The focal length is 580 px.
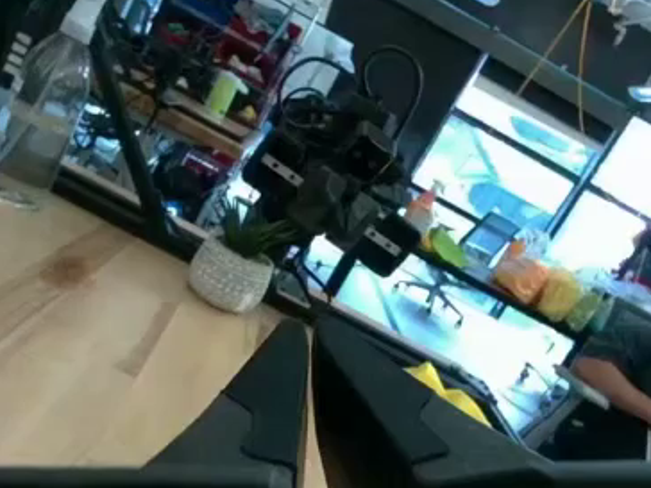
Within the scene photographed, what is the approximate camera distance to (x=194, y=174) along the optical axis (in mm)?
2418

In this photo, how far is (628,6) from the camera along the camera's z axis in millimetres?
4410

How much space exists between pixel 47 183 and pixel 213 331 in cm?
25.9

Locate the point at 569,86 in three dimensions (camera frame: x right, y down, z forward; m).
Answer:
(1.803, -1.173, 4.561)

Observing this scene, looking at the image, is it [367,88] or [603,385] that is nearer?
[367,88]

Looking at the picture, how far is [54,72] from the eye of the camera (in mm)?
597

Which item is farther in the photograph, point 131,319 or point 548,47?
point 548,47

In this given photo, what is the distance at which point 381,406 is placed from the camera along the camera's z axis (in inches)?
2.86

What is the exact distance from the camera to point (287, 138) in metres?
0.562

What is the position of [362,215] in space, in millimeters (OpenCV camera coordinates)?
(34, -28, 572)

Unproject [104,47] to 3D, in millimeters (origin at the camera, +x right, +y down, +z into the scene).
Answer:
(-275, -245, 704)

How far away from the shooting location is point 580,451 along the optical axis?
1849 mm

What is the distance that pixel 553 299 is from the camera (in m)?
2.282

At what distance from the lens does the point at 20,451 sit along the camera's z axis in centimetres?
31.2

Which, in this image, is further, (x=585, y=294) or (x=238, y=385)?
(x=585, y=294)

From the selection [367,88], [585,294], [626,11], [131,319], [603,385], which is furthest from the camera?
[626,11]

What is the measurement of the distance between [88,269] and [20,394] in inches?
9.15

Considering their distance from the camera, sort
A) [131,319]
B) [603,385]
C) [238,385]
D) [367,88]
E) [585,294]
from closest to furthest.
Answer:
[238,385] → [131,319] → [367,88] → [603,385] → [585,294]

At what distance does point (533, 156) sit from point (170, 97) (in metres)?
3.143

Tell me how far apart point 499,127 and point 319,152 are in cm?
428.5

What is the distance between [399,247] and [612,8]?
4.650m

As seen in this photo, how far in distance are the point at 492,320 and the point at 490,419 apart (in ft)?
10.961

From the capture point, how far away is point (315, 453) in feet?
1.483
